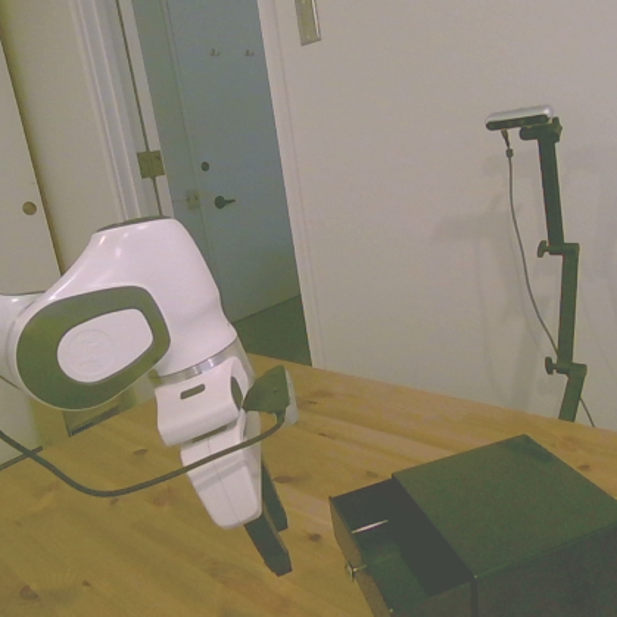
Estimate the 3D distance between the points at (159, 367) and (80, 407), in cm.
7.3
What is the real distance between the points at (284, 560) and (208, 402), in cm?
18.1
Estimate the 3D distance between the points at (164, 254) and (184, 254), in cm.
1.9
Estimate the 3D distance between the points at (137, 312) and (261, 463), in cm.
23.1
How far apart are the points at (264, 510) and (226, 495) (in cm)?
7.5
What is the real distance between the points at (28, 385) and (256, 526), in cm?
22.7
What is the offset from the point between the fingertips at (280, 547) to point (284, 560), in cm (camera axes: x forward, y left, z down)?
-4.5, -0.8, -0.8
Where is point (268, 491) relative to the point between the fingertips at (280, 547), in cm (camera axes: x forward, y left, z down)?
2.5, 1.5, -4.7
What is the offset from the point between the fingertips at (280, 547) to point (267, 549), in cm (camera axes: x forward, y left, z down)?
-5.3, 0.7, -2.1
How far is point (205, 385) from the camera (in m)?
0.480
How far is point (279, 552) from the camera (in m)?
0.524
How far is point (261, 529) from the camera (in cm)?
51.1
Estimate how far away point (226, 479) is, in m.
0.450
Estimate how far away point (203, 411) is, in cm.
45.2
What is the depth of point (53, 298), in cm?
43.1
